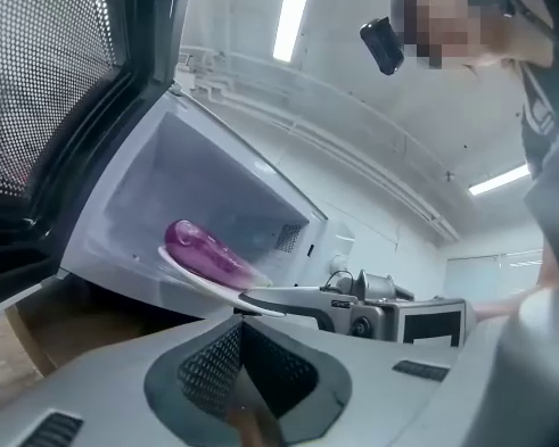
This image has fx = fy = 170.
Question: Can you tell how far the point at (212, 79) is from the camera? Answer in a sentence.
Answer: Looking through the camera, the point at (212, 79) is about 1.99m away.

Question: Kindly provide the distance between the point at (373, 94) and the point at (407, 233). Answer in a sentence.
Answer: The real-world distance between the point at (373, 94) and the point at (407, 233) is approximately 2.38m.

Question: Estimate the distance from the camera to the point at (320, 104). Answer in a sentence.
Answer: The camera sees the point at (320, 104) at a depth of 2.13m.

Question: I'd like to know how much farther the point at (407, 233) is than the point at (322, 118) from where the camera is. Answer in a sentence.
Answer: Taking the point at (322, 118) as the reference, the point at (407, 233) is farther away by 0.68m.

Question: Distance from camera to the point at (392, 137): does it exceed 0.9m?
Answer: Yes

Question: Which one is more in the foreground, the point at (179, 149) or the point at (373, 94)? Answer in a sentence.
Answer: Of the point at (179, 149) and the point at (373, 94), the shallower in depth is the point at (179, 149).

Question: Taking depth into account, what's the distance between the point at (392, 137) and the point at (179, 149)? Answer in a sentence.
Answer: The direct distance between the point at (392, 137) and the point at (179, 149) works out to 2.91m.

